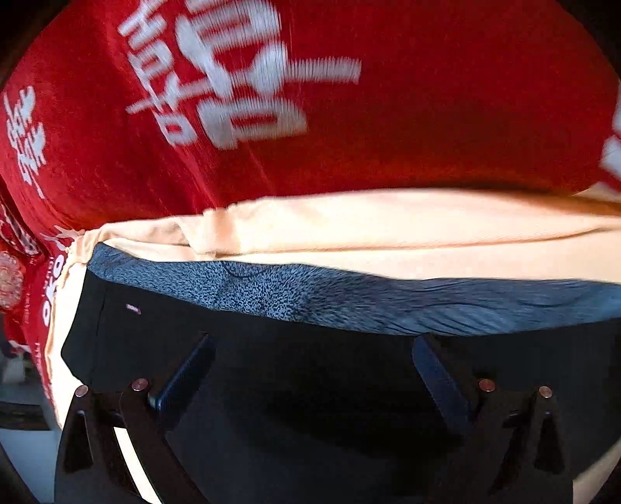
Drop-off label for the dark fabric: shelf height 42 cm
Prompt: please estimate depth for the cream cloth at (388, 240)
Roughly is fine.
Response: 16 cm

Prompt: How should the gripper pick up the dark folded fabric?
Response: Pinch a fold of it gently and lift slowly so it doesn't snag or drag the cloth underneath.

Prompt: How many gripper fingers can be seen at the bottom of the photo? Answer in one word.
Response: Two

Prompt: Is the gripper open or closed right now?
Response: It is open.

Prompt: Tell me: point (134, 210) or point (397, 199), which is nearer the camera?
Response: Point (397, 199)

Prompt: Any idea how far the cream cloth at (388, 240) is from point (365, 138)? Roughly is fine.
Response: 7 cm

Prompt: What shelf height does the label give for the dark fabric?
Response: The label gives a shelf height of 42 cm.

